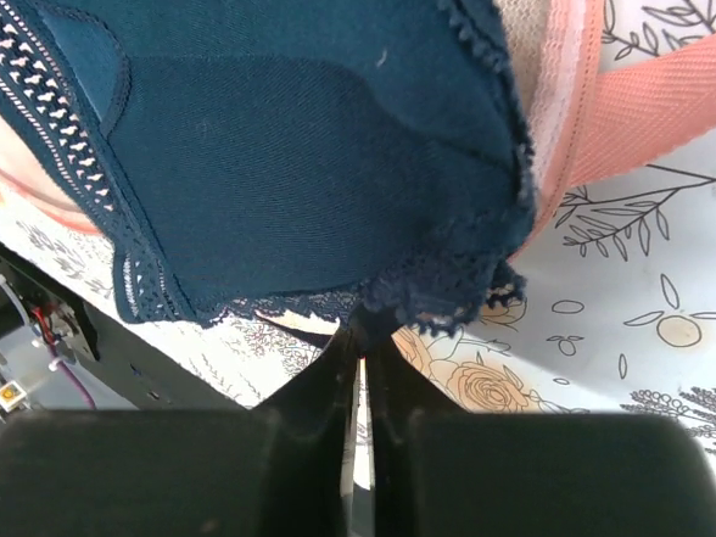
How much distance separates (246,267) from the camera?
0.14 meters

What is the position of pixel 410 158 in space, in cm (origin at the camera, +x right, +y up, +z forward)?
(1.0, 2.1, 9.0)

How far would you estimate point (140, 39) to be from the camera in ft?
0.38

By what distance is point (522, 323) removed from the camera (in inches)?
5.39

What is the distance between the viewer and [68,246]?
30.9 cm

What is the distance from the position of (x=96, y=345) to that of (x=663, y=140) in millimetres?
416

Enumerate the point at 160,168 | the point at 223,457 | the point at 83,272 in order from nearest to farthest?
the point at 223,457 → the point at 160,168 → the point at 83,272

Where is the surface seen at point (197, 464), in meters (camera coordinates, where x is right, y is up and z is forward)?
(-0.011, -0.013, 0.032)

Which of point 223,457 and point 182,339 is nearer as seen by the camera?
point 223,457

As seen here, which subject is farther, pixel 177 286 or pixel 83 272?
pixel 83 272

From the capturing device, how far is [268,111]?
4.01 inches

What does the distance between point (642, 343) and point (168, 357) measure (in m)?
0.28

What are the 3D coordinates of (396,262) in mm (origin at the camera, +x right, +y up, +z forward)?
(8, 1, 104)

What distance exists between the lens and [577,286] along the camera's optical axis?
0.398 ft

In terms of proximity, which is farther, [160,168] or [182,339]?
[182,339]

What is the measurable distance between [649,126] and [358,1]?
2.38 inches

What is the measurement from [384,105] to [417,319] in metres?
0.04

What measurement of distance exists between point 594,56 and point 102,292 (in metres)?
0.32

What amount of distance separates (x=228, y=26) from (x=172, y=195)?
57mm

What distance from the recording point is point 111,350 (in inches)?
14.87

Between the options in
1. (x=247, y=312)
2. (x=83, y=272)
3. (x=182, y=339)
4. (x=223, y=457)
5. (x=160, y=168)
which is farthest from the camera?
(x=83, y=272)

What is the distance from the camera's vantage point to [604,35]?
90 mm

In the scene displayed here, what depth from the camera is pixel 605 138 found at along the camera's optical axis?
0.10 metres
